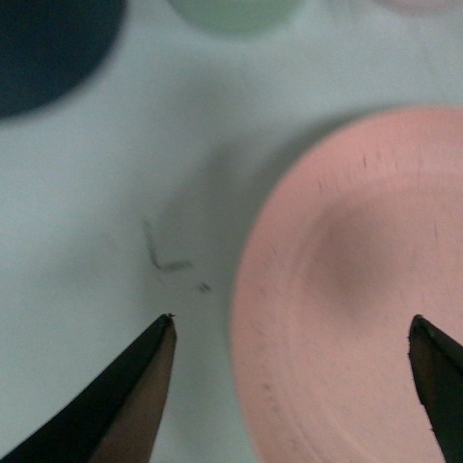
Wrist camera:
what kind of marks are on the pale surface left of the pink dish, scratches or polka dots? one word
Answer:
scratches
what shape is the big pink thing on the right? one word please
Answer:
round
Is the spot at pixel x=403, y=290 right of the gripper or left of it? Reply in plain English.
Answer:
It's right for the spot at pixel x=403, y=290.
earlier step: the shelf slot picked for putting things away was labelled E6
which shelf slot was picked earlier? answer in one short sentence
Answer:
the shelf slot picked was E6.
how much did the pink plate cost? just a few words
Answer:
can't tell from the photo
